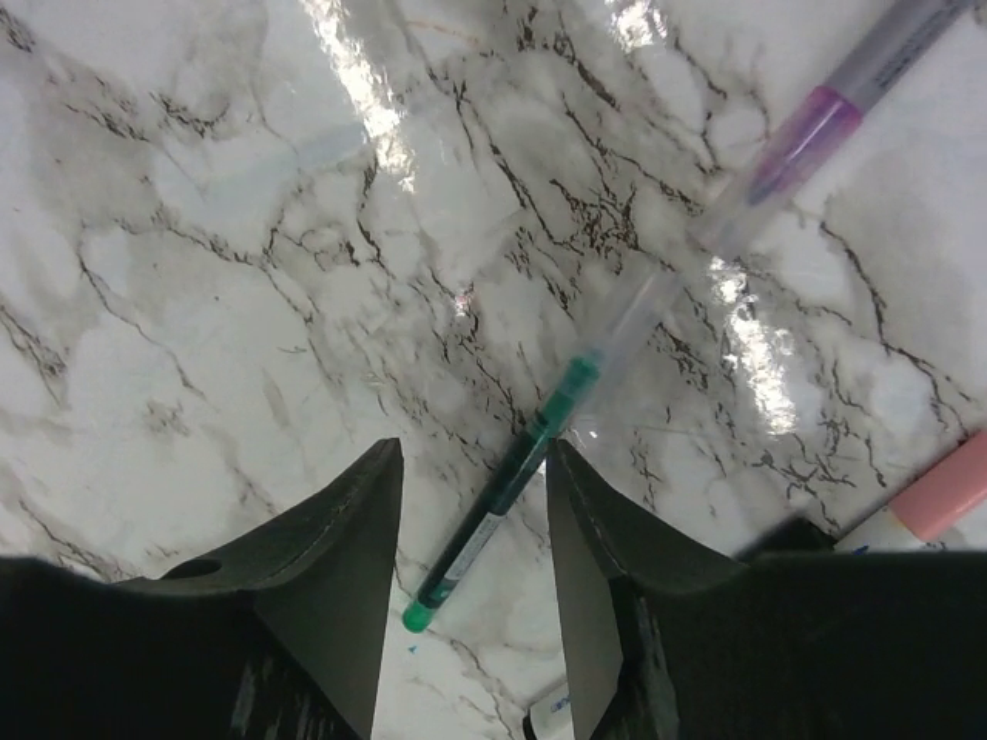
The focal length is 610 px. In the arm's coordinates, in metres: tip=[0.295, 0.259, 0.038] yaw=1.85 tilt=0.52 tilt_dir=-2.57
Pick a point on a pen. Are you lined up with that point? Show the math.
Pen: pixel (824, 122)
Spot straight below the gripper: (490, 410)
Gap right in the picture ≈ 0.073 m
Gap up in the picture ≈ 0.075 m
Picture right, in the arm's axes = (cos(yaw), sin(yaw)) = (cos(1.85), sin(1.85)) = (-0.276, 0.961)
Picture up, in the arm's axes = (-sin(yaw), cos(yaw)) = (-0.961, -0.276)
Move = gap right * picture right + gap up * picture up = 0.073 * (-0.276, 0.961) + 0.075 * (-0.961, -0.276) = (-0.092, 0.049) m
Target = tip + move = (0.295, 0.259) + (-0.092, 0.049) = (0.203, 0.308) m
Length of the move = sqrt((-0.092)^2 + 0.049^2) = 0.104 m
Lined up (within 0.02 m)? 0.104 >= 0.02, so no
